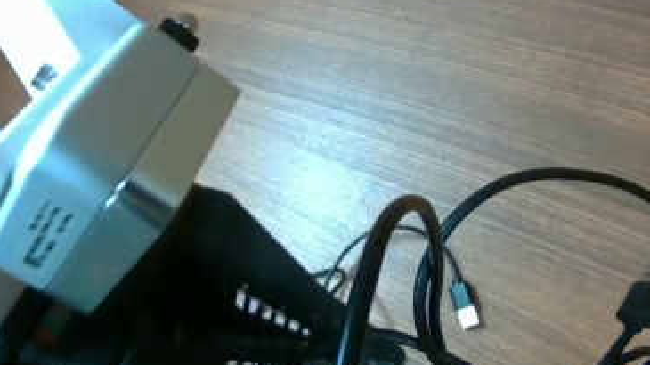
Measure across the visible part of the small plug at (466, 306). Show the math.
Real size ≈ 3.2 cm
Opposite edges: (458, 281), (473, 327)
Size in pixels = √((473 − 458)² + (327 − 281)²) = 48 px
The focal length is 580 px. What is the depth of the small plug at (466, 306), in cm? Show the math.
Distance from the camera = focal length × real size ÷ size in pixels = 580 × 3.2 ÷ 48 = 38.7 cm
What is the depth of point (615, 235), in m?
0.369
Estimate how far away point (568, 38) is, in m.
0.423
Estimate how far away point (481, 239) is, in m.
0.403
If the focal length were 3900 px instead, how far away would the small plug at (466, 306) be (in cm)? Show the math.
Distance from the camera = focal length × real size ÷ size in pixels = 3900 × 3.2 ÷ 48 = 260.0 cm
